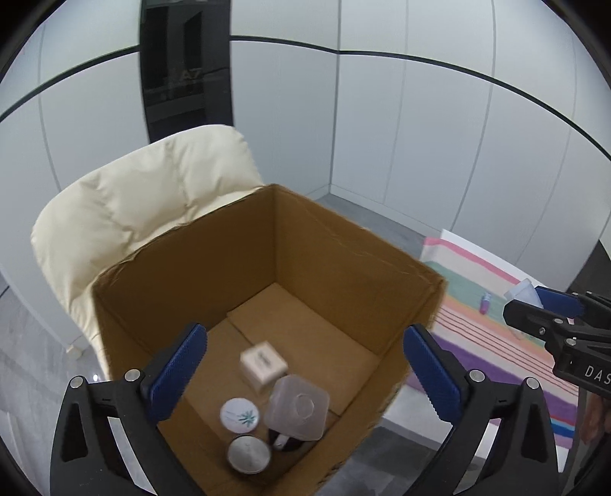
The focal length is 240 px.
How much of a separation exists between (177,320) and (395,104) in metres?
1.355

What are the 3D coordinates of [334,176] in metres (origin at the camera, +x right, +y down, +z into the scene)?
(0.214, -0.572, 1.583)

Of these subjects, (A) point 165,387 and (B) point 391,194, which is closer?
(A) point 165,387

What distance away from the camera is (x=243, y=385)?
1.038ft

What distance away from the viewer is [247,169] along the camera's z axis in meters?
0.474

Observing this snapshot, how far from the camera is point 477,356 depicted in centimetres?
30.6

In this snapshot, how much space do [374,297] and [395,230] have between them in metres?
1.167

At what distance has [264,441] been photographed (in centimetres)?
24.7

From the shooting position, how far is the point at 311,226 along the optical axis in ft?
1.086

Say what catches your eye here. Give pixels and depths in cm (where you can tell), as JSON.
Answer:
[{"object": "plastic tub", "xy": [298, 408]}, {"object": "small carton", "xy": [264, 364], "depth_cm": 28.3}]

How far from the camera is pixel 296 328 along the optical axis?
40.2cm

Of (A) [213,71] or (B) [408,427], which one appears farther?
(A) [213,71]

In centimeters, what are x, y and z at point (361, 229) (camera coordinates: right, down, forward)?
(6.9, -3.4, 27.4)

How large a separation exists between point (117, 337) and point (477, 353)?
53.6cm

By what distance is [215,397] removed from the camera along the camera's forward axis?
0.296m

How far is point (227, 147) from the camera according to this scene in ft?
1.452

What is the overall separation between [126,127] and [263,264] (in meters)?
0.695
